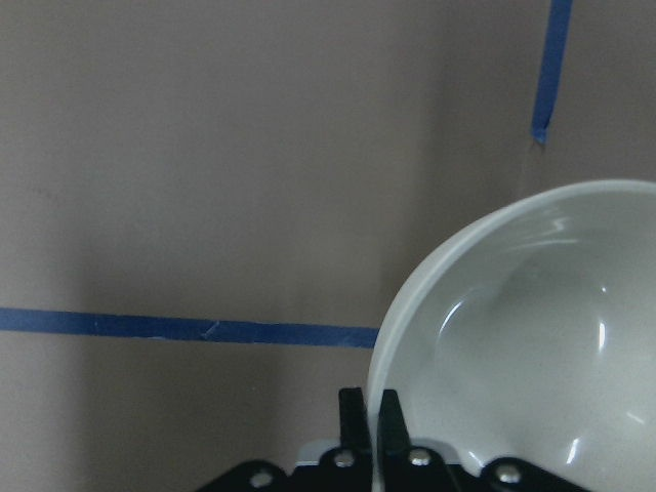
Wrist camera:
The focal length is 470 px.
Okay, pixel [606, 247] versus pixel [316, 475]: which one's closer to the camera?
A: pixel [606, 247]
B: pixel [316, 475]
B
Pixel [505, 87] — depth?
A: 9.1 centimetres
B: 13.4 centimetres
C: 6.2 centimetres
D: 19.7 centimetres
D
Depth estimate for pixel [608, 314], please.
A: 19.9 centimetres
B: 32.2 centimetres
A
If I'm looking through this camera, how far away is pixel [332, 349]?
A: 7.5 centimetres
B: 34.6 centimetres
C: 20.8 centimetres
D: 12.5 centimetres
C
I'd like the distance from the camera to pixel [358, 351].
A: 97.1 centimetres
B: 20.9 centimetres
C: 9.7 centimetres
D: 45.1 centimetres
B
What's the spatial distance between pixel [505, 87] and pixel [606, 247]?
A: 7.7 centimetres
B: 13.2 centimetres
A
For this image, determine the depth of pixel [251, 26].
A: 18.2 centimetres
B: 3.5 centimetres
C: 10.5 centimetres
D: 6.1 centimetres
A
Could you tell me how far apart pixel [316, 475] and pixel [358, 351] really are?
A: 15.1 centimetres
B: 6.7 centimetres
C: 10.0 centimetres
C
